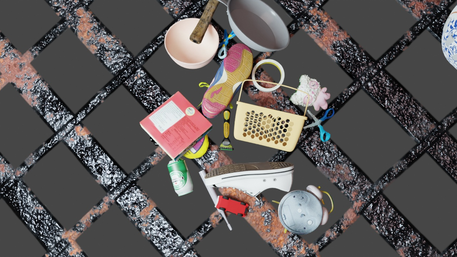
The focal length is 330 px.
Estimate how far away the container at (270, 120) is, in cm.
88.6
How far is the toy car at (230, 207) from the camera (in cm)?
92.2
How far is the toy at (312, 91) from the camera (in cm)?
92.9
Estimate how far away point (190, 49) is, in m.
0.893
